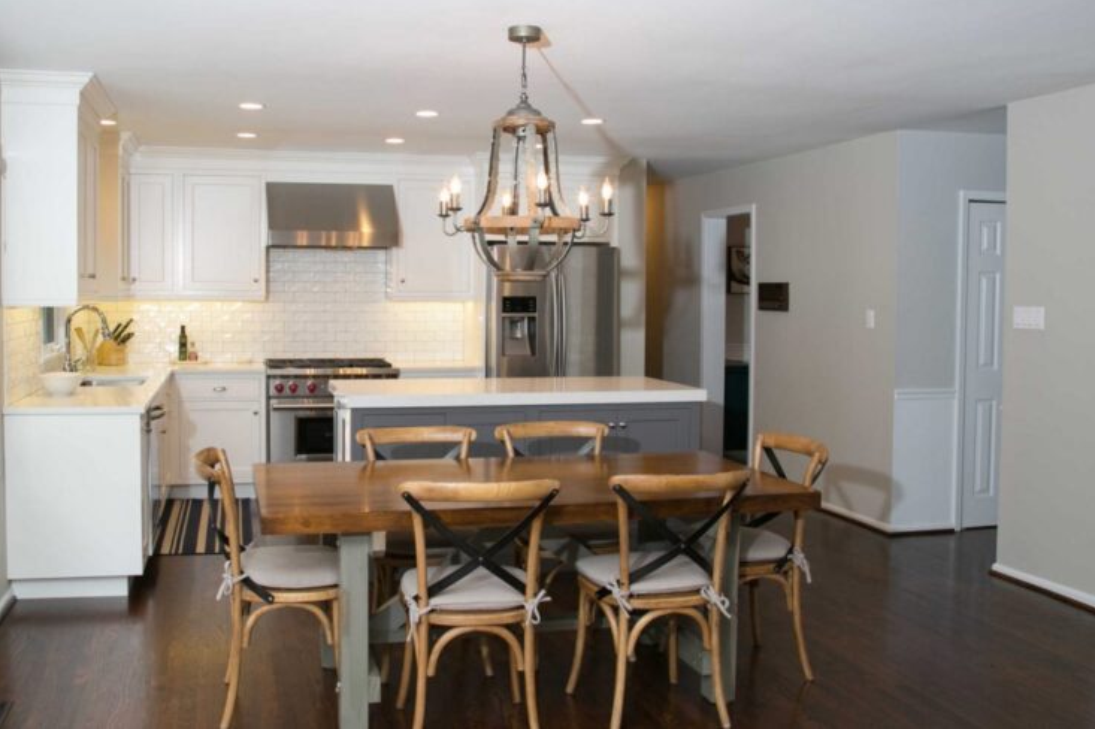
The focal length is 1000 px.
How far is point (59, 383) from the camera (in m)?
4.762
